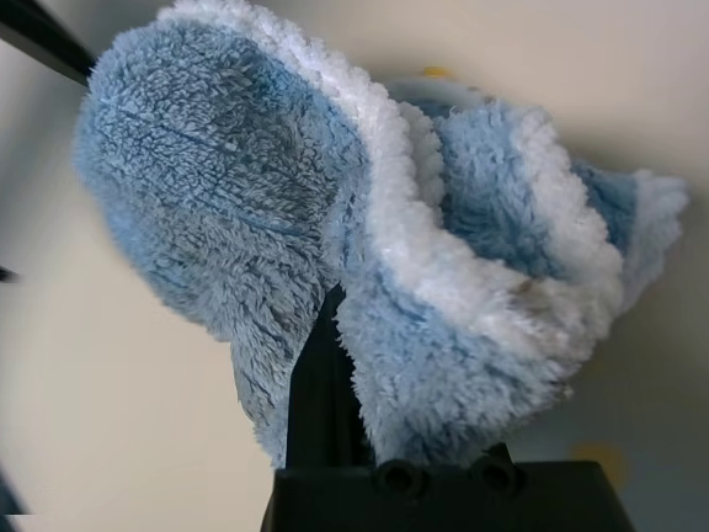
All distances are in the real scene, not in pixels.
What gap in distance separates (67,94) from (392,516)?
29.0 cm

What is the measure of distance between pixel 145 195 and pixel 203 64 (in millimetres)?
40

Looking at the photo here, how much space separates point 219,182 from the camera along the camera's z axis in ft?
0.442

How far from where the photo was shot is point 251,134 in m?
0.135

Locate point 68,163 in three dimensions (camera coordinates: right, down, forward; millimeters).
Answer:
(-156, -56, 263)

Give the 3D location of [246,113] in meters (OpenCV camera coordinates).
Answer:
(-0.030, -0.042, 0.135)

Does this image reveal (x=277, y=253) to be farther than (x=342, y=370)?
Yes

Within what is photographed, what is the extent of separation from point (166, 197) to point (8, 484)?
24.4cm

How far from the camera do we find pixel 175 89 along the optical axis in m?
0.132

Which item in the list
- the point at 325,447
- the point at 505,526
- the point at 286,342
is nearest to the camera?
the point at 505,526

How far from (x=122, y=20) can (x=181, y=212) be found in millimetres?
168

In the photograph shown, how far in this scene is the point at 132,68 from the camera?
5.22 inches

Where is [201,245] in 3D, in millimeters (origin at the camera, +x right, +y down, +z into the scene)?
(-43, -6, 138)

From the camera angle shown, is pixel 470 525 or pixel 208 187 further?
pixel 208 187

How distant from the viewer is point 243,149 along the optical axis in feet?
0.441

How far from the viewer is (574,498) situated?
0.208 ft

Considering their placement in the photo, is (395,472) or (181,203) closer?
(395,472)

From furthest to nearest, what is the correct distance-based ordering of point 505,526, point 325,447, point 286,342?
1. point 286,342
2. point 325,447
3. point 505,526

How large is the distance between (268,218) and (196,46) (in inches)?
2.02

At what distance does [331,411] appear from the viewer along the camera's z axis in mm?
89

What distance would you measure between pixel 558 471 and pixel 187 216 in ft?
0.367

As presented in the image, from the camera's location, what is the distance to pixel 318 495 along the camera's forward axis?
64 millimetres

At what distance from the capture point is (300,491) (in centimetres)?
6.5
